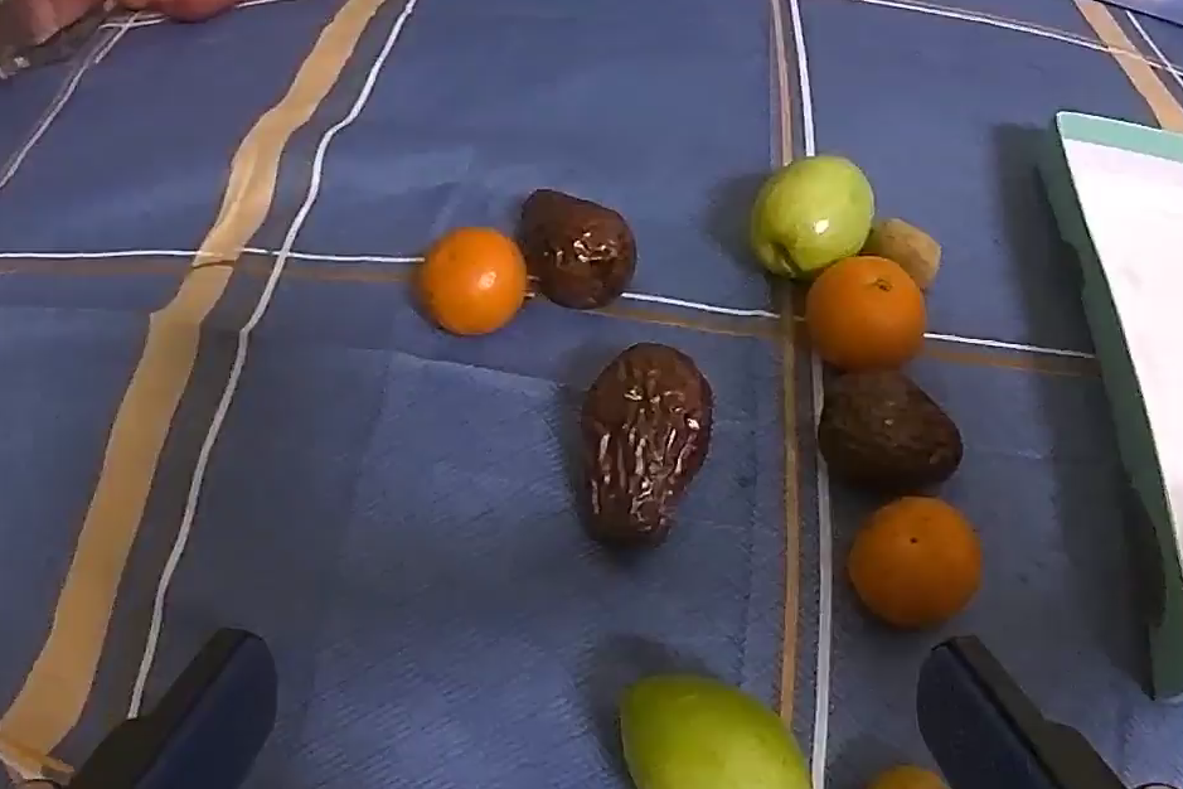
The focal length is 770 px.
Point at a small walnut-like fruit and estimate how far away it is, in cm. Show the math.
Position in the image: (580, 252)
Endpoints: (557, 302), (589, 202)
Size in the image = sqrt((589 - 557)**2 + (302 - 202)**2) = 105 px
Actual size ~ 3.5 cm
Distance = focal length * actual size / size in the image = 770 * 3.5 / 105 = 25.7 cm
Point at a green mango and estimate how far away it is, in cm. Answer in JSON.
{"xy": [720, 775], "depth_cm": 15.2}
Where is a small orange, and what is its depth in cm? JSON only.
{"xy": [916, 558], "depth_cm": 18.1}
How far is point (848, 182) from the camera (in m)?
0.24
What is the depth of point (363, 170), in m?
0.30
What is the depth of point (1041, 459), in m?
0.22
